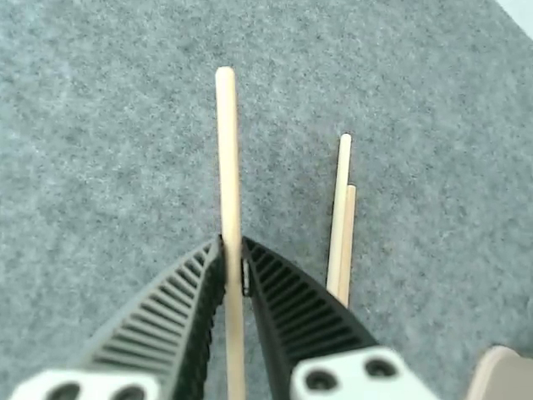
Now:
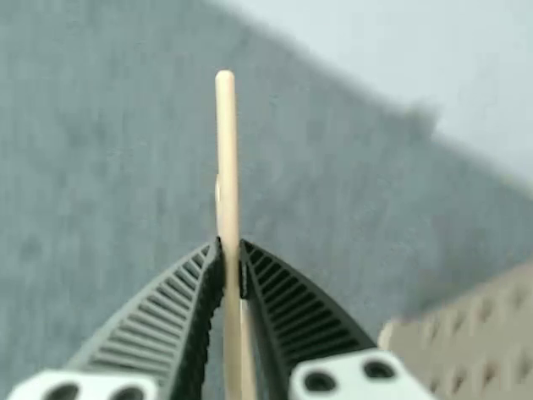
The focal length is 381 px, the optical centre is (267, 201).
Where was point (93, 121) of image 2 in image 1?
[217, 15]
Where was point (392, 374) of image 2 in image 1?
on the gripper
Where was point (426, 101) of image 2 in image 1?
out of view
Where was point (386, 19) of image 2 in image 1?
out of view
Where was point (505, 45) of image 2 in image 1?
out of view
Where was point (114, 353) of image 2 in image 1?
on the gripper
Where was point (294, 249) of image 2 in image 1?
[416, 233]
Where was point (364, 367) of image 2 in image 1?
on the gripper
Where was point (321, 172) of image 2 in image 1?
[469, 138]
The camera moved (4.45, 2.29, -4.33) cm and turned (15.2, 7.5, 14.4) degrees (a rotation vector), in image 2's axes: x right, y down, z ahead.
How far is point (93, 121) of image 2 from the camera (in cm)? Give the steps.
Same point in image 1: (217, 15)
Lens distortion: small
Without the rotation = (217, 15) rotated by (-15.2, -7.5, -14.4) degrees = (141, 146)
Shift in x = 141 - 93 = 48 px
Pixels from centre = 141 - 267 = -126 px
Depth = (focal length * move right - pixels from centre * move ahead) / shift = (381 * 4.45 - (-126) * (-4.33)) / 48 = (1695.45 - 545.58) / 48 = 1149.87 / 48 = 24.0 cm
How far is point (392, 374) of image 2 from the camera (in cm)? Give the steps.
Same point in image 1: it moves with the camera, so can't triangulate
Depth ~ 7.5 cm
